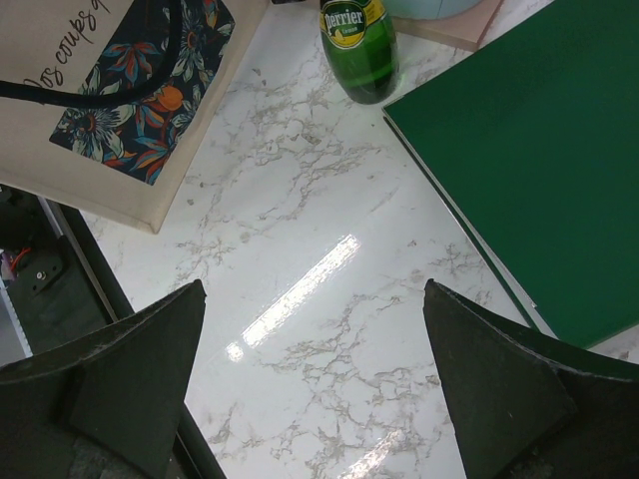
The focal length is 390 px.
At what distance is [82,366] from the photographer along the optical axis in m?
0.074

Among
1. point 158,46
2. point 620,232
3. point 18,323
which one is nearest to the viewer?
point 620,232

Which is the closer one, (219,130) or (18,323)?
(219,130)

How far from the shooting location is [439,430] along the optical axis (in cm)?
34.2

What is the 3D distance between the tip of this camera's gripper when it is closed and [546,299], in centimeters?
20.9

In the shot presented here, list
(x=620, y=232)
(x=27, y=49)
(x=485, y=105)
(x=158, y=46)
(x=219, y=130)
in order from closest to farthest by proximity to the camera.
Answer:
(x=620, y=232) → (x=27, y=49) → (x=485, y=105) → (x=158, y=46) → (x=219, y=130)

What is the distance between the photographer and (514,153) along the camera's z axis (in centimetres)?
33.2

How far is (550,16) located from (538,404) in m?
0.433

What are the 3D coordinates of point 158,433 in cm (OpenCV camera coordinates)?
(-4.4, 5.3, 10.7)

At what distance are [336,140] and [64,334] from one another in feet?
1.381

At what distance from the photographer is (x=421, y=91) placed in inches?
15.81

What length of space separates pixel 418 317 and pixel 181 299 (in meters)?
0.285

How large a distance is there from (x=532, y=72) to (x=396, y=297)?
0.245 m

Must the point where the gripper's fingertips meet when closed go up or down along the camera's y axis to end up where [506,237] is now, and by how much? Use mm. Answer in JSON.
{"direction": "up", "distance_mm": 23}

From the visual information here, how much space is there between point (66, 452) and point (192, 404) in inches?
15.48

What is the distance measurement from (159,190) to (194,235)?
77 millimetres

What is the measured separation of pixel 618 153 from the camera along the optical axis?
0.973ft

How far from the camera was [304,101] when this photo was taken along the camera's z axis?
0.457m

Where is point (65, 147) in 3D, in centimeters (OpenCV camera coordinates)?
(-24.1, -8.9, 36.9)

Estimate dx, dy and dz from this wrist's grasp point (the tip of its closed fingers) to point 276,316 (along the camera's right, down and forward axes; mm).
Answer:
(-42, 60, 264)

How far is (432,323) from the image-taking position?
139mm

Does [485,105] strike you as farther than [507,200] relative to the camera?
Yes

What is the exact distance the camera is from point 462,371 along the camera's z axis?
0.111 metres

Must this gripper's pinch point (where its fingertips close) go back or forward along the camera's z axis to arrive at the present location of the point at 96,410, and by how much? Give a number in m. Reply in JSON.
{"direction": "back", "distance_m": 0.072}

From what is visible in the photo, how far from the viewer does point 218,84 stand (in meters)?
0.489

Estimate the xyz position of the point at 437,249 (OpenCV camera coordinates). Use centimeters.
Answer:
(11.5, 0.9, 37.5)

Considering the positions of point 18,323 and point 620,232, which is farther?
point 18,323
